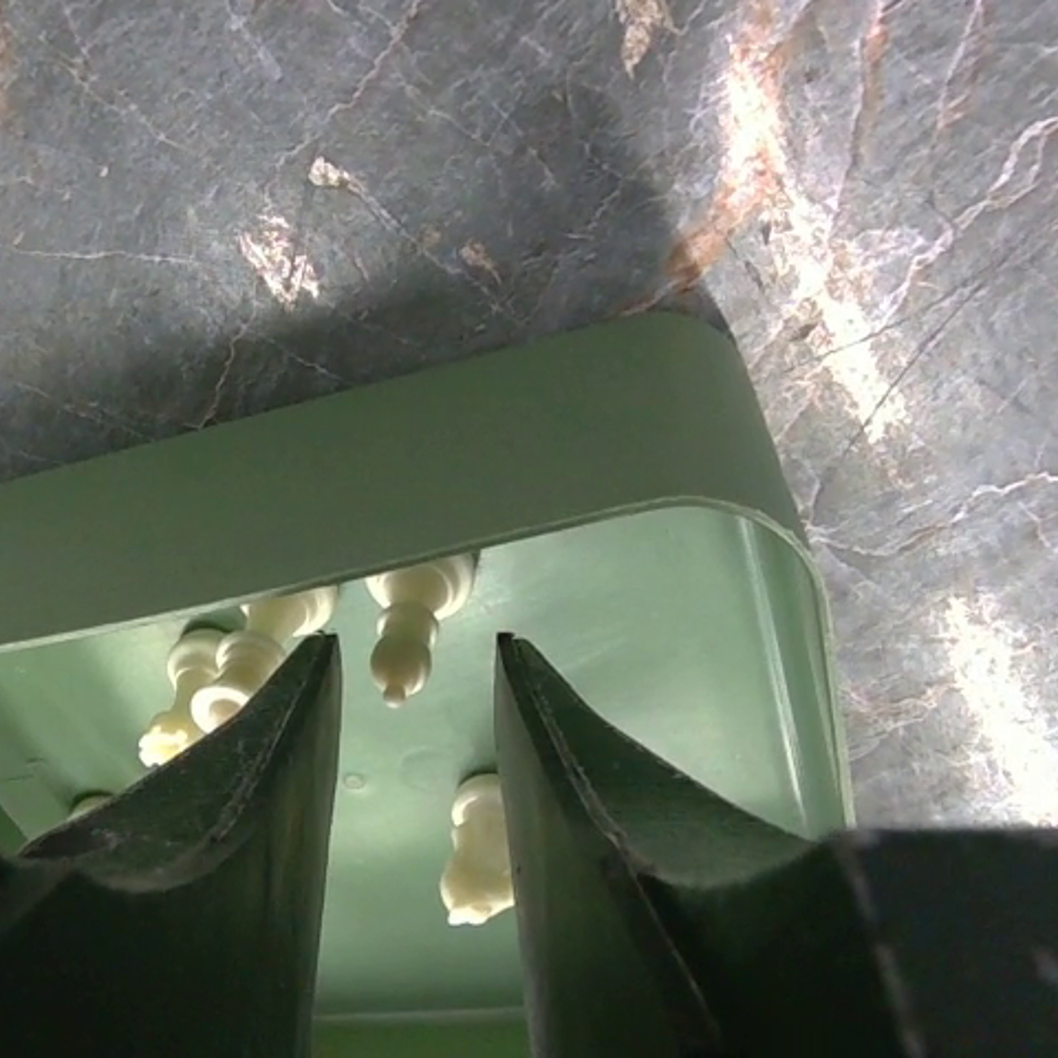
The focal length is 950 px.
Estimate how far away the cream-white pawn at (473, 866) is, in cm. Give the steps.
Actual size ≈ 3.0 cm
Edge pixels: (466, 780), (479, 923)
Size in pixels = √((479 − 466)² + (923 − 780)²) = 144 px
Depth = focal length × actual size ÷ size in pixels = 950 × 3.0 ÷ 144 = 19.8 cm
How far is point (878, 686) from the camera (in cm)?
17.7
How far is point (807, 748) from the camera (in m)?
0.178
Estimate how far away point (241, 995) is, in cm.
6.8
